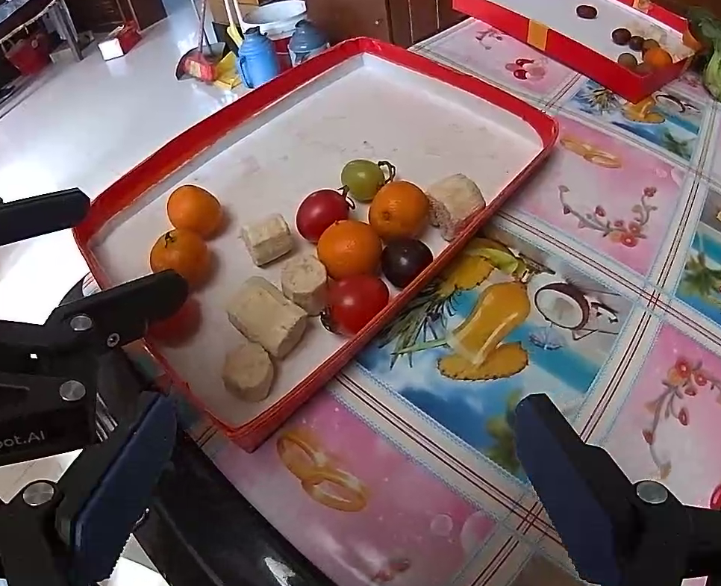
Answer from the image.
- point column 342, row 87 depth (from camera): 37 cm.
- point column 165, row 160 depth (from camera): 30 cm.
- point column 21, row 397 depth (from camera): 9 cm.
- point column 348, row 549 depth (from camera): 18 cm.
